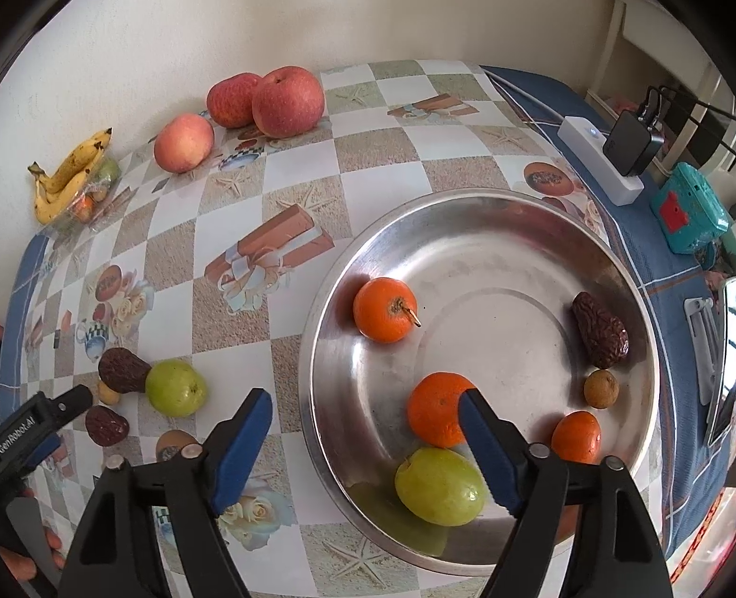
From the viewpoint of this photo, the surface at (228, 147) is 273 millimetres away.
From the viewpoint of this photo, the surface at (425, 460) is 122 millimetres away.
From the viewpoint of this photo, the surface at (368, 120) is 261 millimetres away.
